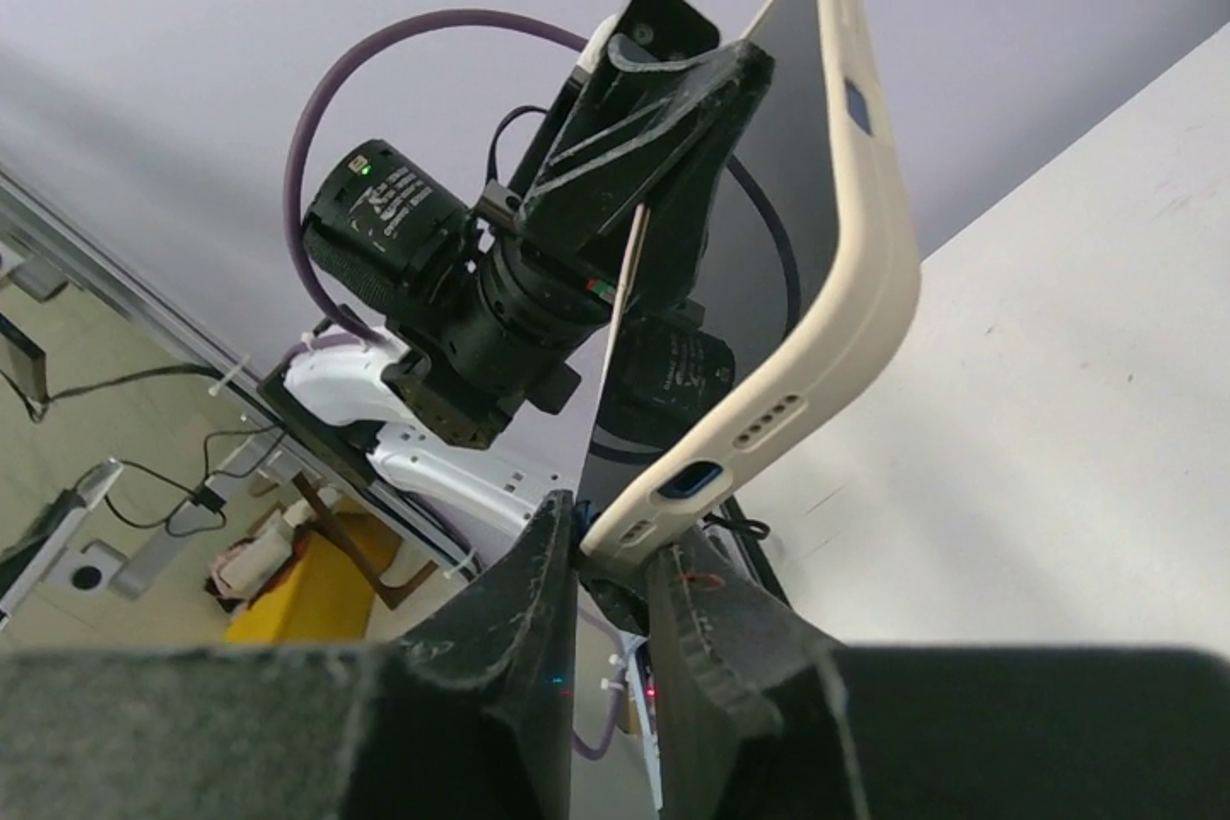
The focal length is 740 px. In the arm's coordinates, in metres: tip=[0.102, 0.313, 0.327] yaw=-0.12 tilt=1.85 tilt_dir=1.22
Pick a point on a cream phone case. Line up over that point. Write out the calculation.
Cream phone case: at (865, 274)
Going straight down, the gripper lands: below the picture
Offset right in the picture ≈ 0.062 m
Offset up in the picture ≈ -0.040 m (measured parallel to the ground, though from here the point appears above the landing spot)
Picture right, in the arm's axes = (cos(yaw), sin(yaw)) = (cos(-0.12), sin(-0.12)) = (0.993, -0.120)
Picture up, in the arm's axes = (-sin(yaw), cos(yaw)) = (0.120, 0.993)
Move = offset right × picture right + offset up × picture up = 0.062 × (0.993, -0.120) + (-0.040) × (0.120, 0.993) = (0.057, -0.047) m
Goal = tip + move = (0.102, 0.313) + (0.057, -0.047) = (0.159, 0.266) m
Distance to move = √(0.057² + (-0.047)²) = 0.074 m
Lined up to begin with (within 0.02 m)? 0.074 ≥ 0.02, so no
